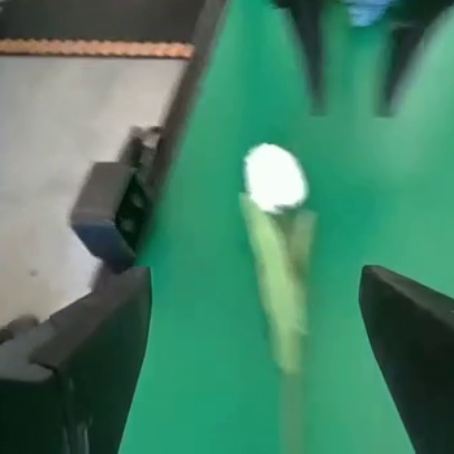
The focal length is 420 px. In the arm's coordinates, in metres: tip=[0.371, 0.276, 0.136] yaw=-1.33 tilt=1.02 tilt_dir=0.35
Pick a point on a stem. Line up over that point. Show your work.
Stem: pixel (281, 292)
Where the gripper would land: (280, 418)
Error right in the picture: about 0.008 m
Error up in the picture: about 0.065 m
Picture right, in the arm's axes = (cos(yaw), sin(yaw)) = (cos(-1.33), sin(-1.33)) = (0.238, -0.971)
Picture up, in the arm's axes = (-sin(yaw), cos(yaw)) = (0.971, 0.238)
Move = error right * picture right + error up * picture up = 0.008 * (0.238, -0.971) + 0.065 * (0.971, 0.238) = (0.065, 0.008) m
Goal = tip + move = (0.371, 0.276) + (0.065, 0.008) = (0.436, 0.284) m
Distance to move = sqrt(0.065^2 + 0.008^2) = 0.065 m
Lined up before the move (within 0.02 m)? 0.065 >= 0.02, so no
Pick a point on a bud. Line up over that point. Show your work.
Bud: pixel (275, 176)
Where the gripper would land: (280, 418)
Error right in the picture: about 0.011 m
Error up in the picture: about 0.135 m
Picture right, in the arm's axes = (cos(yaw), sin(yaw)) = (cos(-1.33), sin(-1.33)) = (0.238, -0.971)
Picture up, in the arm's axes = (-sin(yaw), cos(yaw)) = (0.971, 0.238)
Move = error right * picture right + error up * picture up = 0.011 * (0.238, -0.971) + 0.135 * (0.971, 0.238) = (0.134, 0.021) m
Goal = tip + move = (0.371, 0.276) + (0.134, 0.021) = (0.505, 0.297) m
Distance to move = sqrt(0.134^2 + 0.021^2) = 0.136 m
Lined up before the move (within 0.02 m)? 0.136 >= 0.02, so no
